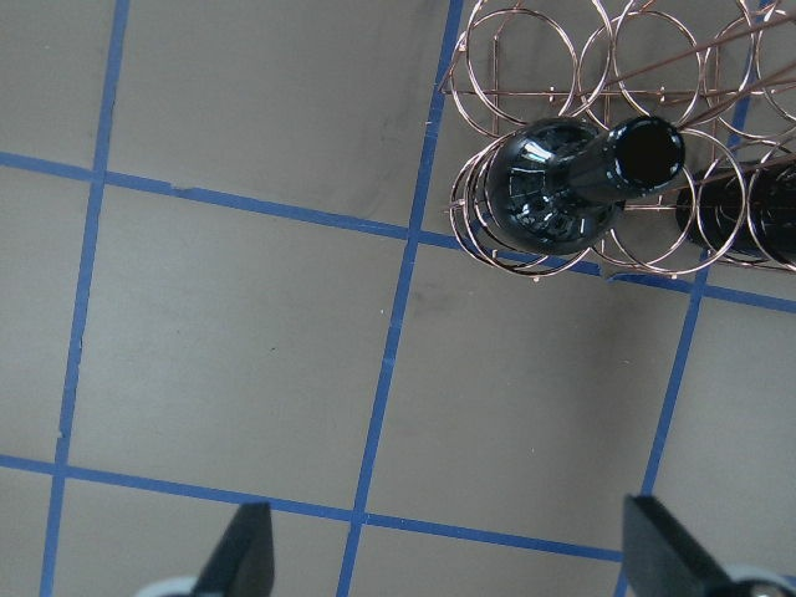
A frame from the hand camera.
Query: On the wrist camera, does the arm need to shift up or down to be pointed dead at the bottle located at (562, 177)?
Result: up
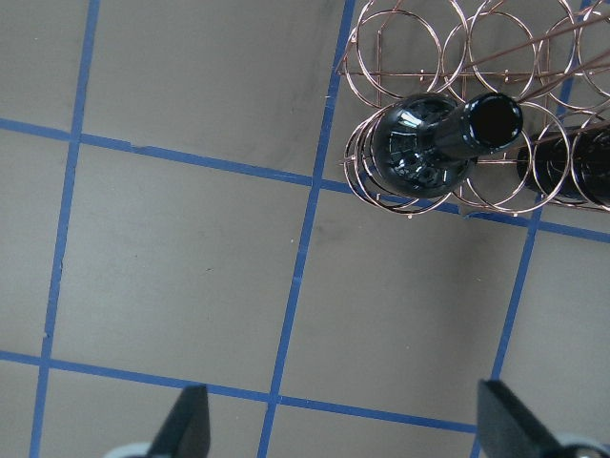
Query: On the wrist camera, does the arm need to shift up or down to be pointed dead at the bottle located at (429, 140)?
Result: up
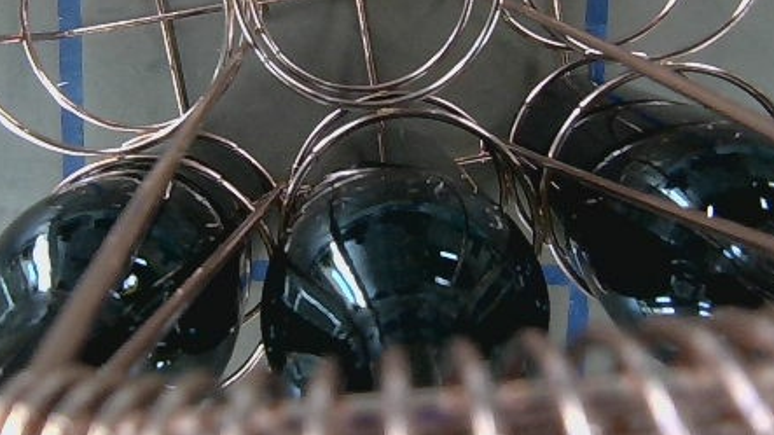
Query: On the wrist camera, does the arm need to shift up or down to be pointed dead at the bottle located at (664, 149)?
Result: up
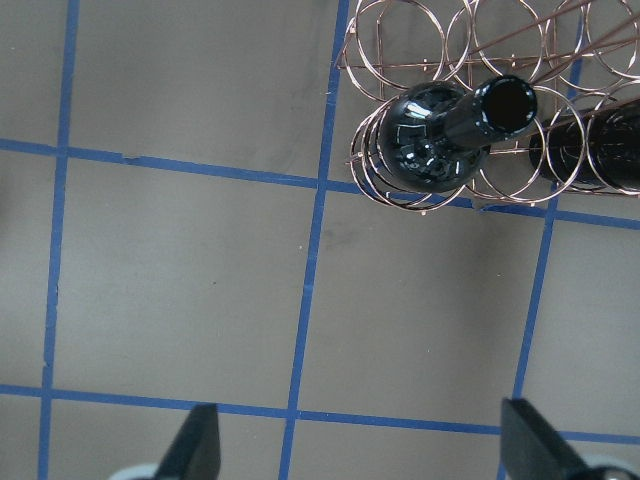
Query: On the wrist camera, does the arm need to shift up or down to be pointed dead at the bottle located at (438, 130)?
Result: up
